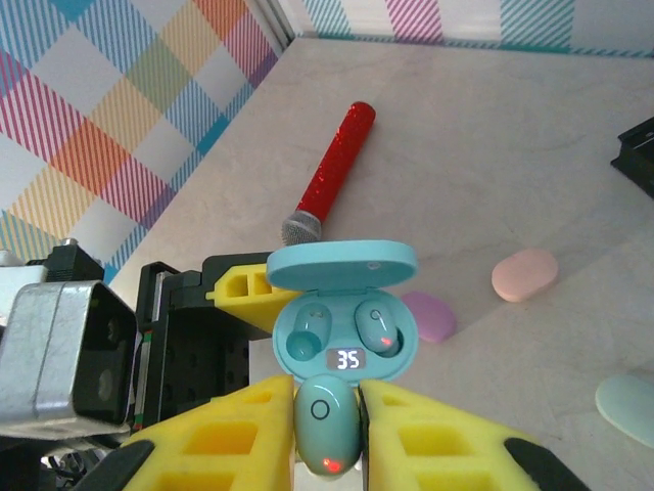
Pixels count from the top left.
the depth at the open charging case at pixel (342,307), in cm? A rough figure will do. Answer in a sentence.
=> I'd say 17 cm.
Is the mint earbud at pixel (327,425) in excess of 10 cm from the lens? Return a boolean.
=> False
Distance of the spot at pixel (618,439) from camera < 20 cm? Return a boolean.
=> False
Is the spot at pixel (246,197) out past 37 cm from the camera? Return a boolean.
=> True
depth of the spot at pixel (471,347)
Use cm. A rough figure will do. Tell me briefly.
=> Approximately 39 cm.
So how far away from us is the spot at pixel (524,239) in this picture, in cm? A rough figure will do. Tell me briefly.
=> Around 41 cm.
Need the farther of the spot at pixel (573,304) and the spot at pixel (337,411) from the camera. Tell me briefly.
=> Farther: the spot at pixel (573,304)
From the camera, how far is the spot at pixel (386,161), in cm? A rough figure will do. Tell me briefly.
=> Approximately 54 cm.
